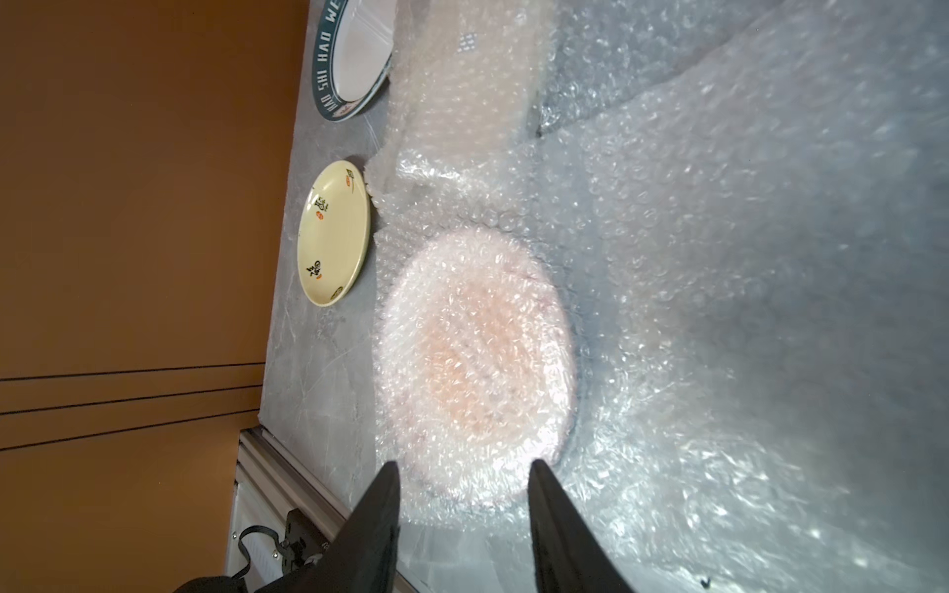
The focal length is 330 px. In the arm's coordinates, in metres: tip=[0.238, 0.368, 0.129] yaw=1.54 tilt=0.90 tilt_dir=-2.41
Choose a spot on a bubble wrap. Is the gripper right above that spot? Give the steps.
Bubble wrap: pixel (729, 219)
Spot straight below the gripper: (608, 415)
Error right in the picture ~ 0.059 m
Error up in the picture ~ 0.090 m
Picture right, in the arm's axes = (cos(yaw), sin(yaw)) = (cos(1.54), sin(1.54)) = (0.031, 1.000)
Picture up, in the arm's axes = (-sin(yaw), cos(yaw)) = (-1.000, 0.031)
Move = error right * picture right + error up * picture up = 0.059 * (0.031, 1.000) + 0.090 * (-1.000, 0.031) = (-0.088, 0.062) m
New position = tip + move = (0.238, 0.368) + (-0.088, 0.062) = (0.150, 0.430) m
Length of the move = sqrt((-0.088)**2 + 0.062**2) = 0.108 m
Lined up (within 0.02 m)? 0.108 >= 0.02, so no
